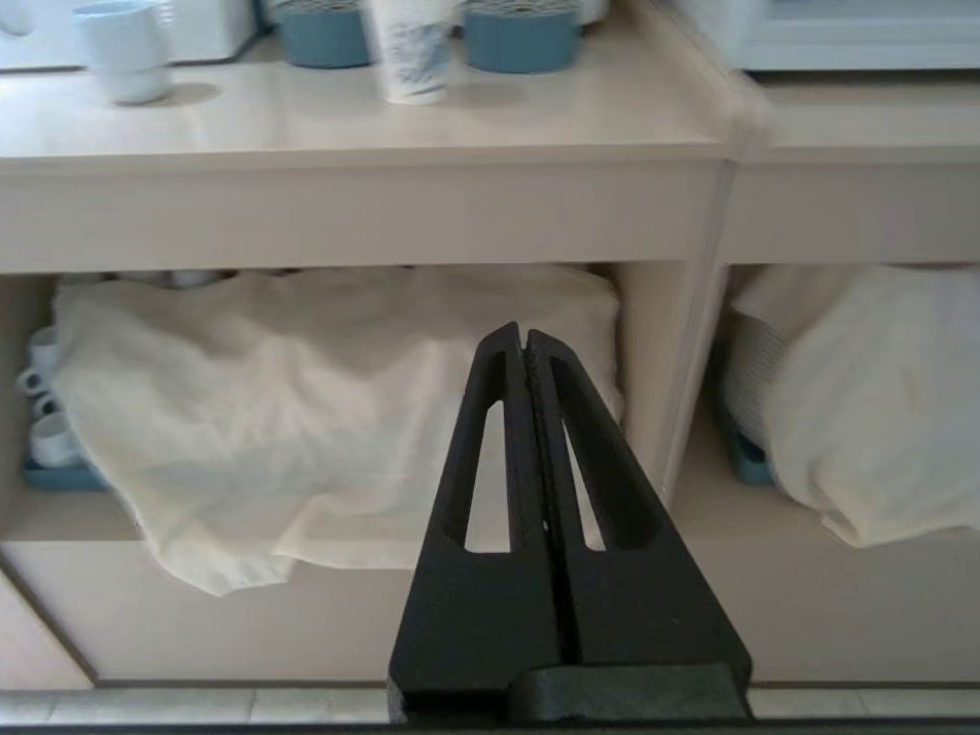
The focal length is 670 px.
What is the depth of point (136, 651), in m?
1.003
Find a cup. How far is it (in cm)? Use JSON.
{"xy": [119, 32], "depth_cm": 56.5}
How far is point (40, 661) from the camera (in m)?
0.997
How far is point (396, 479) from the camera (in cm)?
81.5
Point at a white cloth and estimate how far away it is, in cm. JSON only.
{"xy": [256, 389], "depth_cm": 80.2}
